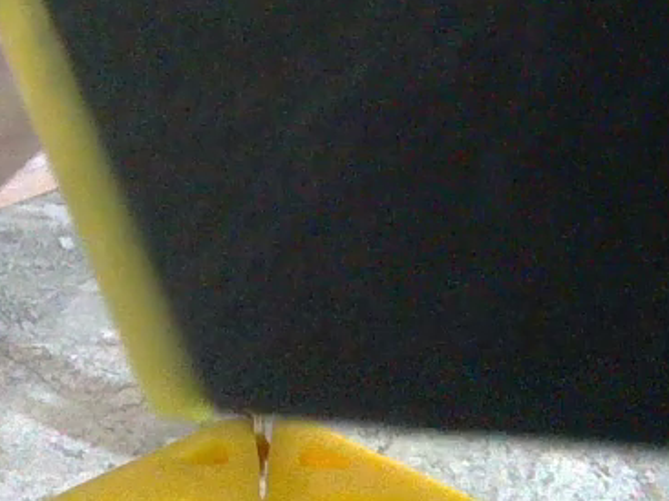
Measured from the camera, the spot at x=28, y=222 is 12.6 centimetres away.
Measured from the camera, the spot at x=406, y=458 is 12.4 centimetres away.
Measured from the camera, the spot at x=39, y=313 is 11.9 centimetres away.
